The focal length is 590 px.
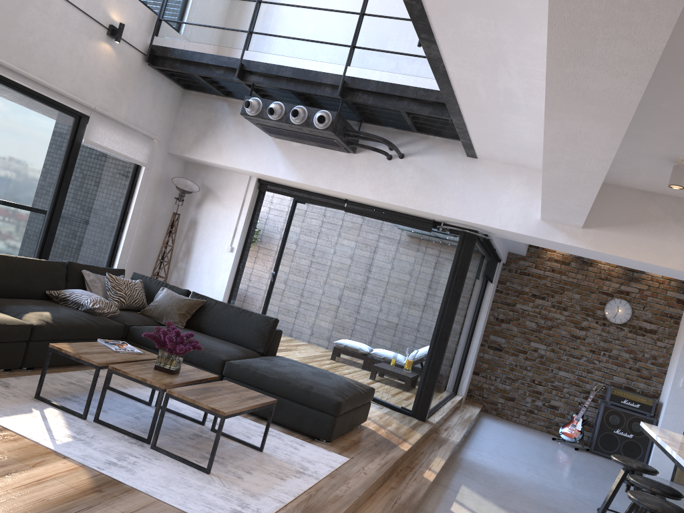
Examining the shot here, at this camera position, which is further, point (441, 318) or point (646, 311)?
point (646, 311)

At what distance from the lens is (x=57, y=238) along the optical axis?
576cm

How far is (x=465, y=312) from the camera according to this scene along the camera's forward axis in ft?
24.1

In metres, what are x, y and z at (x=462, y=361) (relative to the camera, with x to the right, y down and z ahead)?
(1.72, 1.36, 8.47)

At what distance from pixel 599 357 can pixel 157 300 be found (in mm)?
6223

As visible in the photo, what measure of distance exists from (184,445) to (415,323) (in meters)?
3.34

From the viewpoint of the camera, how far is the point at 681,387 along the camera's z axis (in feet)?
25.3

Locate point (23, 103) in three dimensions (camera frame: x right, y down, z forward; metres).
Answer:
(-2.72, -1.38, 5.04)

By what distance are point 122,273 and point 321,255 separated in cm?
236

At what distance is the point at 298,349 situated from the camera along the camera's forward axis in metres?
7.21

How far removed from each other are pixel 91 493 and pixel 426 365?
160 inches

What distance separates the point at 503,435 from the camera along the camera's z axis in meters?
7.57

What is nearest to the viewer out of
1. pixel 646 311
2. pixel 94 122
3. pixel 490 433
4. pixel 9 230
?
pixel 9 230

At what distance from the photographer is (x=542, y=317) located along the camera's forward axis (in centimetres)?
876

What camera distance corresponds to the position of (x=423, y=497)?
4274 mm

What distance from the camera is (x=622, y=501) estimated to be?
5.96m

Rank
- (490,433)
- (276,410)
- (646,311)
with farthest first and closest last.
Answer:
(646,311) > (490,433) > (276,410)

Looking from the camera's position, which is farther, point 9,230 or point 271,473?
point 9,230

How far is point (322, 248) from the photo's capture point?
23.8ft

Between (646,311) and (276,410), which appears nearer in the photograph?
(276,410)

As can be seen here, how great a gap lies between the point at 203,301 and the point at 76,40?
259 cm

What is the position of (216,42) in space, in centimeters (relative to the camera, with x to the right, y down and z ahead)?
(-124, -221, 586)

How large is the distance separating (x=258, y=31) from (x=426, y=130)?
1885mm
